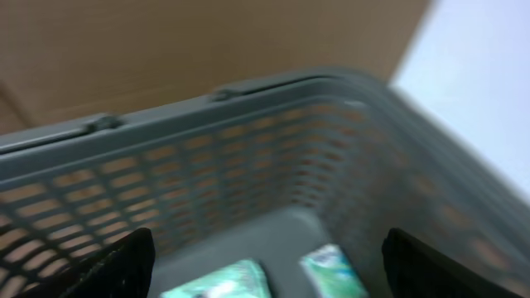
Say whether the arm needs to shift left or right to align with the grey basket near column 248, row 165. Hmm, left.
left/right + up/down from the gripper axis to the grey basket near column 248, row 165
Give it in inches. Move 0.9 inches left and 3.5 inches down.
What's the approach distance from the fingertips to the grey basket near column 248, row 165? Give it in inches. About 8.4 inches along the axis.
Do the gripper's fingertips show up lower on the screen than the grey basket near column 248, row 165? Yes.
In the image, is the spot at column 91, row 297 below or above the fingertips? The spot at column 91, row 297 appears below the fingertips in the image.
